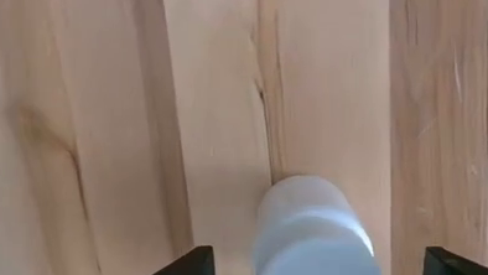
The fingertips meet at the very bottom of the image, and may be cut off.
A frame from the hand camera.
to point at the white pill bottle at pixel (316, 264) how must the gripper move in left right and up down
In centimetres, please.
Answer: Left by 0.3 cm and down by 0.1 cm.
